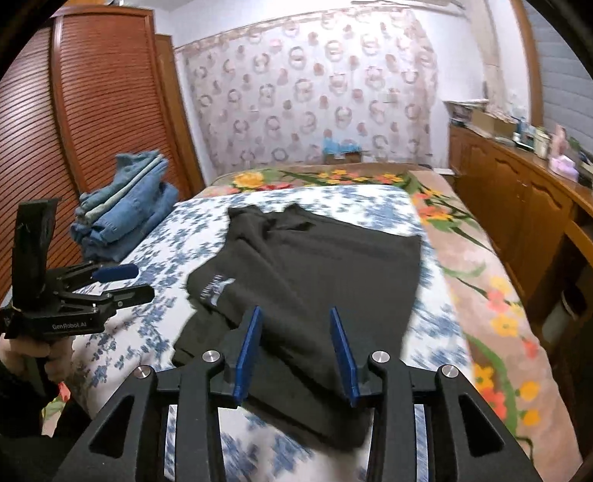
Quick one: depth of the point at (x=229, y=112)? Answer in centimetres.
=> ~203.5 centimetres
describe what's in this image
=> A bedroom seen from a gripper's camera, with a dark garment spread on a bed, a stack of folded clothes to the left, and another handheld gripper at the left edge.
distance camera the point at (x=495, y=261)
Answer in centimetres.
=> ~59.3 centimetres
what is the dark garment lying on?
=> It's lying on the blue and white floral cloth on the bed.
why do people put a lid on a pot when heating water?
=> to trap heat so it boils faster
Camera distance of the point at (x=321, y=282)? Answer in centimetres.
=> ~25.9 centimetres
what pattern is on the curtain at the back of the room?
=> rows of ring-like shapes
